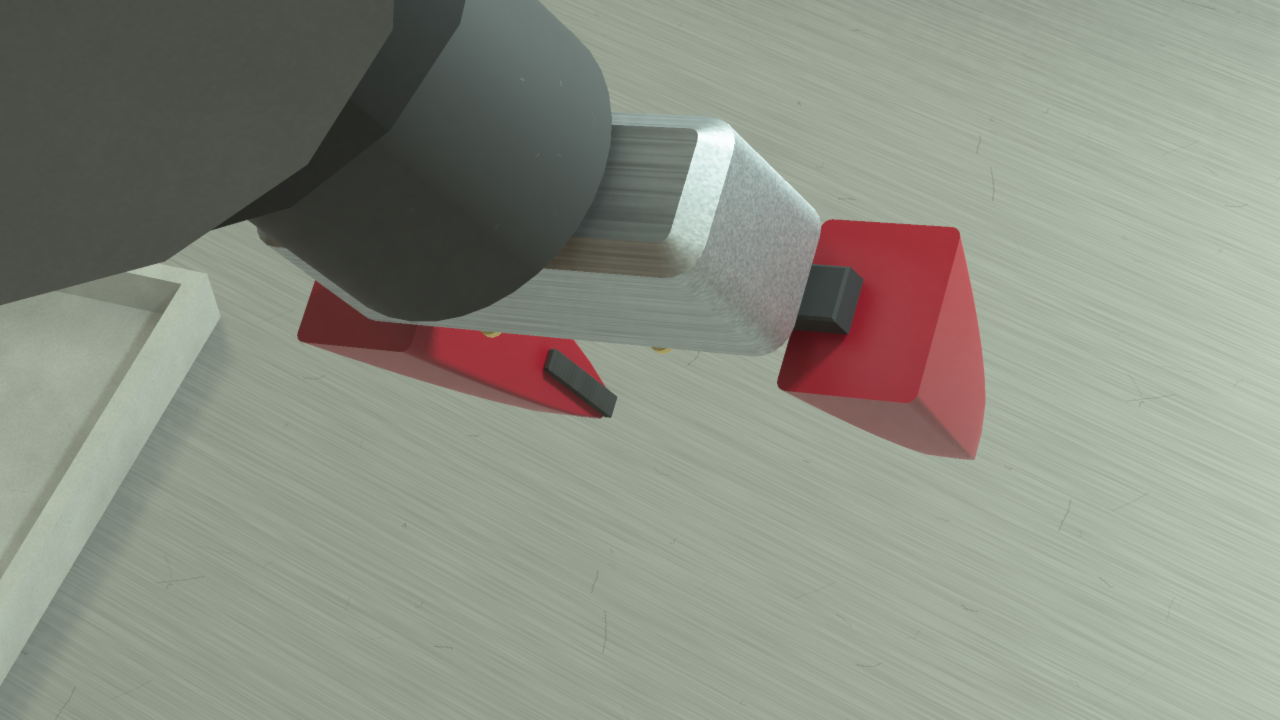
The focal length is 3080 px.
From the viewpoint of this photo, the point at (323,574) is 36.7 inches away.
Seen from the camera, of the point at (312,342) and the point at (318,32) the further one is the point at (312,342).
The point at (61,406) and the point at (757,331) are 21.7 inches apart.
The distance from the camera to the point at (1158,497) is 36.1 inches.
